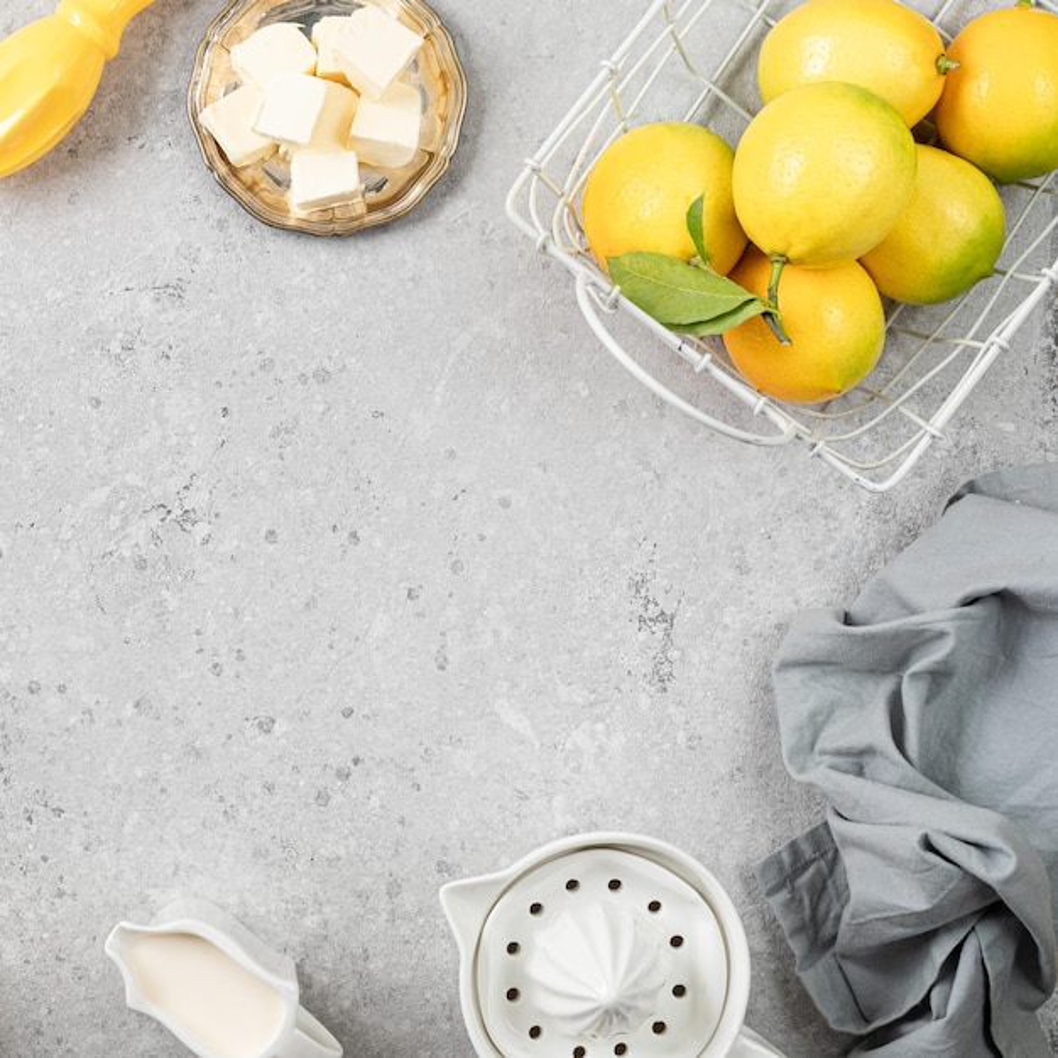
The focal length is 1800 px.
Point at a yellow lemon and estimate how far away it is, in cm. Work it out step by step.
Pixel: (823, 173)
Endpoints: (752, 242), (891, 107)
Span in pixels = sqrt((891 - 752)**2 + (242 - 107)**2) = 194 px
Physical span ~ 7.8 cm
Distance from the camera = focal length * physical span / span in pixels = 1800 * 7.8 / 194 = 72.4 cm
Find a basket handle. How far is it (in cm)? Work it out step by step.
Pixel: (747, 396)
Endpoints: (577, 294), (785, 443)
Span in pixels = sqrt((785 - 577)**2 + (443 - 294)**2) = 256 px
Physical span ~ 11.5 cm
Distance from the camera = focal length * physical span / span in pixels = 1800 * 11.5 / 256 = 80.9 cm
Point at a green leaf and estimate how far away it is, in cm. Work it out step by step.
Pixel: (683, 293)
Endpoints: (610, 269), (766, 310)
Span in pixels = sqrt((766 - 610)**2 + (310 - 269)**2) = 161 px
Physical span ~ 6.8 cm
Distance from the camera = focal length * physical span / span in pixels = 1800 * 6.8 / 161 = 76.0 cm
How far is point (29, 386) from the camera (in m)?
0.887
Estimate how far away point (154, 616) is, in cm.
88.9
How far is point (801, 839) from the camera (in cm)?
88.4
